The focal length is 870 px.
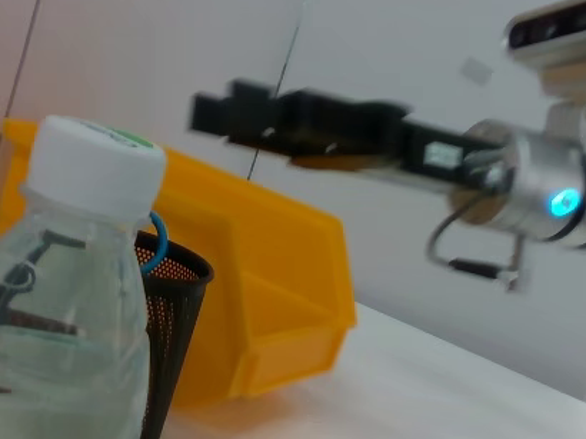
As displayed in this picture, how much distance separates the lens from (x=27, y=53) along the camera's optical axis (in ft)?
1.95

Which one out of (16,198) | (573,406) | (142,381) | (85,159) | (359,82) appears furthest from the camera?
(359,82)

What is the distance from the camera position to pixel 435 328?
0.90 meters

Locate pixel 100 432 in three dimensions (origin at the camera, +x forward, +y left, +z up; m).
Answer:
(0.213, 0.047, -0.052)

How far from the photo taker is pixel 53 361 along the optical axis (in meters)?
0.21

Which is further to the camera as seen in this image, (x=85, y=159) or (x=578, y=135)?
(x=578, y=135)

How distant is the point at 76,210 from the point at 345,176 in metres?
0.74

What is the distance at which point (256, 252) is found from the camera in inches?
23.89

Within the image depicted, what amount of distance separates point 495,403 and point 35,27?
0.46 m

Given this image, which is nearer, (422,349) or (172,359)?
(172,359)

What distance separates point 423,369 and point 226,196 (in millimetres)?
243

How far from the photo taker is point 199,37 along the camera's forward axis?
778 mm

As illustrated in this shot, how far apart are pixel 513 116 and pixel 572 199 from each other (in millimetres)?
457

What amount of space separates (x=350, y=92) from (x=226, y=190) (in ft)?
1.13

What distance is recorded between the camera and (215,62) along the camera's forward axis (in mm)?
817

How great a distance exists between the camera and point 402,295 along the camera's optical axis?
915 millimetres

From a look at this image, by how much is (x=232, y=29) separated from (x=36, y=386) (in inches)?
25.95

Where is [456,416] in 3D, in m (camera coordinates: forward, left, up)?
(0.652, -0.120, -0.145)

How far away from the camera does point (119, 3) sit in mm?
661

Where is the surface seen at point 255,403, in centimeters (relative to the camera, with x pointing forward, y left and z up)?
(55.4, 2.4, -11.6)

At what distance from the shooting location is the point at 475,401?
701 mm

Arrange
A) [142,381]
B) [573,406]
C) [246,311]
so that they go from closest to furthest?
[142,381]
[246,311]
[573,406]

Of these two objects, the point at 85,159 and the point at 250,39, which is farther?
the point at 250,39
